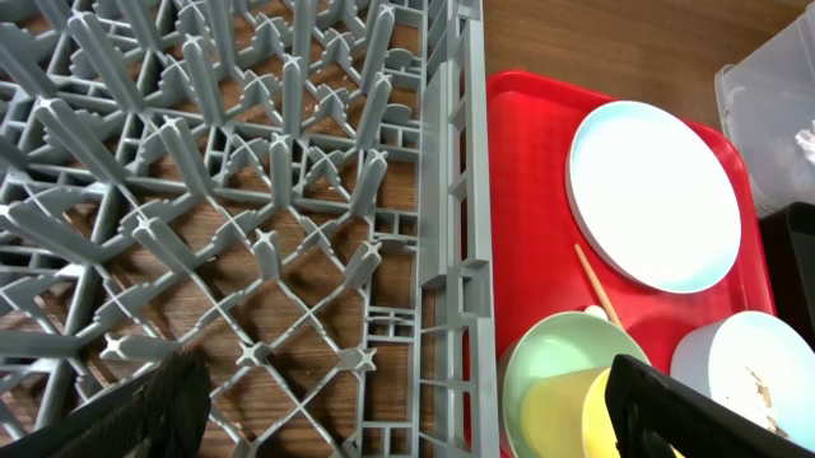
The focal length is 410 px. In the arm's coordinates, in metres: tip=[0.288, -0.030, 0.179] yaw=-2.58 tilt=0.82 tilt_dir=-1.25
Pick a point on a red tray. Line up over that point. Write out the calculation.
Red tray: pixel (539, 107)
Spot straight below the gripper: (335, 374)
Error right in the image ≈ 0.174 m
Error up in the image ≈ 0.238 m
Image right, in the arm's axes = (cos(yaw), sin(yaw)) = (cos(-2.58), sin(-2.58)) = (-0.846, -0.533)
Image up, in the arm's axes = (-sin(yaw), cos(yaw)) = (0.533, -0.846)
Move = error right × image right + error up × image up = 0.174 × (-0.846, -0.533) + 0.238 × (0.533, -0.846) = (-0.020, -0.294) m
New position = tip + move = (0.288, -0.030) + (-0.020, -0.294) = (0.268, -0.324) m
Length of the move = √((-0.020)² + (-0.294)²) = 0.295 m
Lined up before moving (within 0.02 m)? 0.295 ≥ 0.02, so no
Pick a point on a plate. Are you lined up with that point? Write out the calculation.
Plate: pixel (650, 190)
Spot straight below the gripper: (335, 374)
Error right in the image ≈ 0.284 m
Error up in the image ≈ 0.165 m
Image right, in the arm's axes = (cos(yaw), sin(yaw)) = (cos(-2.58), sin(-2.58)) = (-0.846, -0.533)
Image up, in the arm's axes = (-sin(yaw), cos(yaw)) = (0.533, -0.846)
Move = error right × image right + error up × image up = 0.284 × (-0.846, -0.533) + 0.165 × (0.533, -0.846) = (-0.152, -0.291) m
New position = tip + move = (0.288, -0.030) + (-0.152, -0.291) = (0.136, -0.321) m
Length of the move = √((-0.152)² + (-0.291)²) = 0.328 m
Lined up (within 0.02 m)? 0.328 ≥ 0.02, so no
